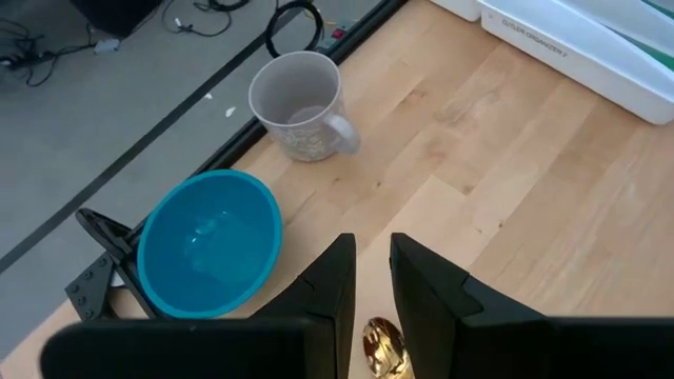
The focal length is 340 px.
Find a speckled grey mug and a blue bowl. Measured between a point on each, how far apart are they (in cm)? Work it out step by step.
Speckled grey mug: pixel (296, 101), depth ≈ 42.9 cm
Blue bowl: pixel (209, 248), depth ≈ 39.0 cm
Offset across the image ≈ 20.3 cm
Depth offset = 42.9 − 39.0 = 3.9 cm
Total distance = √(offset across the image² + depth offset²) = √(20.3² + 3.9²) = 20.7 cm
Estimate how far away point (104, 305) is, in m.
0.38
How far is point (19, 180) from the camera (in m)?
1.71
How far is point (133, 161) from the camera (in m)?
1.62
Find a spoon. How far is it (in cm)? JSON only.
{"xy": [387, 356], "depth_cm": 30.6}
